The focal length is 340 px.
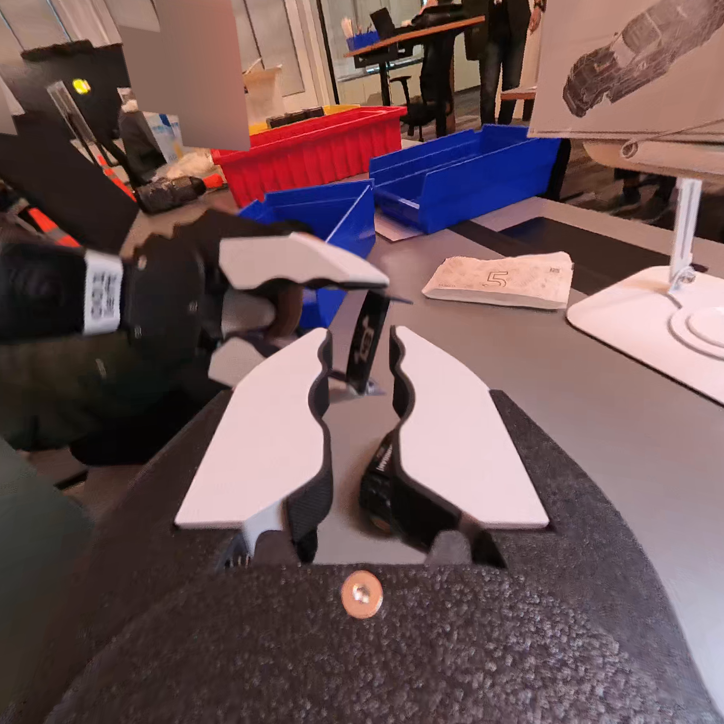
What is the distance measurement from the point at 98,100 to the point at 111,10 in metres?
1.90

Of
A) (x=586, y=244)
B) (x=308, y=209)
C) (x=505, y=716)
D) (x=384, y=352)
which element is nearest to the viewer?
(x=505, y=716)

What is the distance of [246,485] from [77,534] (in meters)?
0.30

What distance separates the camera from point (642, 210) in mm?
1930

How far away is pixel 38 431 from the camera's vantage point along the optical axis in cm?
34.8

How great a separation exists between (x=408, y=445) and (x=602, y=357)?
32.7 cm

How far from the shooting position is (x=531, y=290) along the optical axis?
413 millimetres

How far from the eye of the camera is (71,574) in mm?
244

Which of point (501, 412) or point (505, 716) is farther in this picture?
point (501, 412)

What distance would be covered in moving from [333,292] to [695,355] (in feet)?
1.21

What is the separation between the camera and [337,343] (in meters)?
0.42

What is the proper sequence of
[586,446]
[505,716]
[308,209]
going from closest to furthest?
[505,716], [586,446], [308,209]

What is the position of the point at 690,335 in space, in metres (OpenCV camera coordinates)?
(0.300, -0.025, 0.312)

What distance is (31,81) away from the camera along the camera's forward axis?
3.95 metres

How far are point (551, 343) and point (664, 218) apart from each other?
227.8 centimetres

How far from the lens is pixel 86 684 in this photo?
0.04 m

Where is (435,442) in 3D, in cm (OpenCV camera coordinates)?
(1.7, 1.8, 7.9)

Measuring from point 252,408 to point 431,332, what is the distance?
33.2cm

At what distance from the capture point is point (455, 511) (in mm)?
65

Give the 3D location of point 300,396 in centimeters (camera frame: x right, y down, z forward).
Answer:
(-1.6, 0.9, 9.3)

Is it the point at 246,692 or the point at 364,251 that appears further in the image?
the point at 364,251

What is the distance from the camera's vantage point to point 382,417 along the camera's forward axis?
1.046ft

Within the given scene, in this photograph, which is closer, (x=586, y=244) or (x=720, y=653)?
(x=720, y=653)
